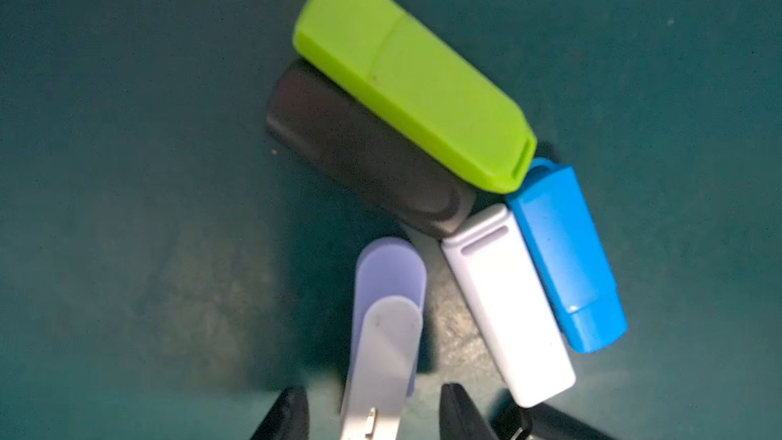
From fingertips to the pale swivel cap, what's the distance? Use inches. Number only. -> 0.6
